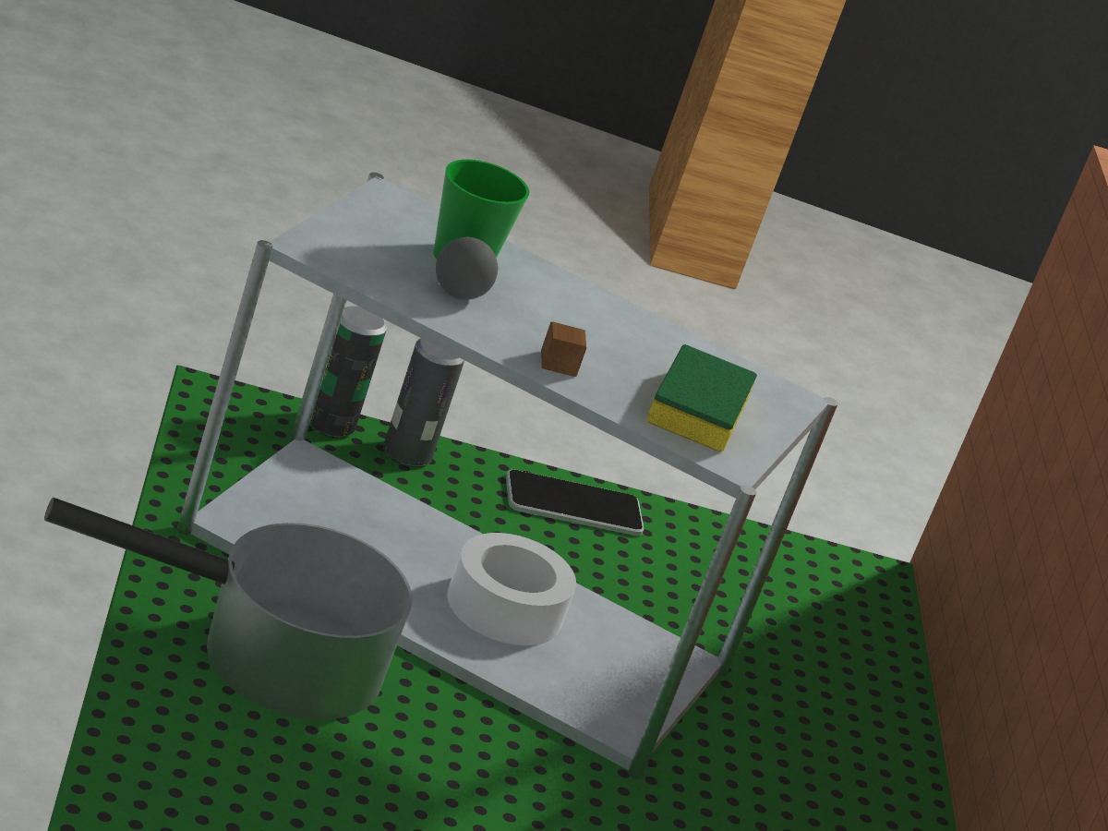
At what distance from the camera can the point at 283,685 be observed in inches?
98.14

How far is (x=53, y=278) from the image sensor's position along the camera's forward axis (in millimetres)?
4547

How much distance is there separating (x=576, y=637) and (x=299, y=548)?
0.30 m

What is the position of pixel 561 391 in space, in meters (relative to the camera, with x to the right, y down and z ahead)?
(0.007, -0.022, 2.484)

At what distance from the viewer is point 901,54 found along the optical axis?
18.078 feet

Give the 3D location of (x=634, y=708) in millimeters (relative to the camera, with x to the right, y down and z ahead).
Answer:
(76, 276, 2655)

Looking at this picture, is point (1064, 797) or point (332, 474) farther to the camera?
point (332, 474)

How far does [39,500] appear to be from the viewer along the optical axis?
401.1cm

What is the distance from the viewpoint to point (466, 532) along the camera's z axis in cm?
282.6

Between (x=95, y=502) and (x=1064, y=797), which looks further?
(x=95, y=502)

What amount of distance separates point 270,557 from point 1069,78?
10.614 feet

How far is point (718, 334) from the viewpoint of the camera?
508.0 centimetres

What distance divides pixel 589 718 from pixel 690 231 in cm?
265.6

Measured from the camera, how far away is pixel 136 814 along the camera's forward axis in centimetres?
233.6

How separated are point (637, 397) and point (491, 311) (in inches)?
6.39

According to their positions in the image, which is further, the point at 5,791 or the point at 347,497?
the point at 5,791

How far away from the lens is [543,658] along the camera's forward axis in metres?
2.68

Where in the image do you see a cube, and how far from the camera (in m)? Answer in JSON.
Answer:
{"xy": [563, 349], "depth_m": 2.497}

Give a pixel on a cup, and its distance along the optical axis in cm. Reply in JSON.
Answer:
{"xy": [478, 203], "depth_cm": 256.7}
